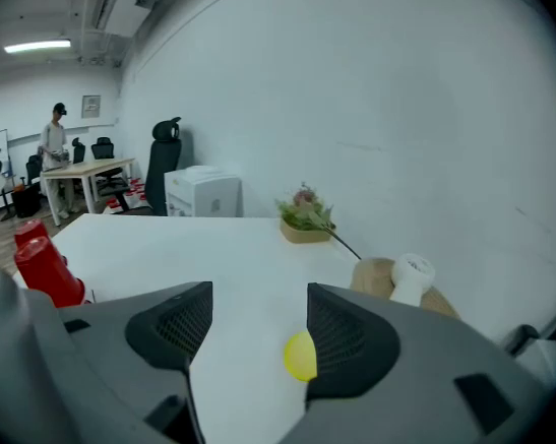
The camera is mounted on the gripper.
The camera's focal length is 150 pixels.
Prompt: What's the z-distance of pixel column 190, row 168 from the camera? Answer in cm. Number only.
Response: 72.6

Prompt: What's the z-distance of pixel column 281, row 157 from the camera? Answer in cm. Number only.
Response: 64.4

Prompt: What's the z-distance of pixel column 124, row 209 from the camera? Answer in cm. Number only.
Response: 91.8

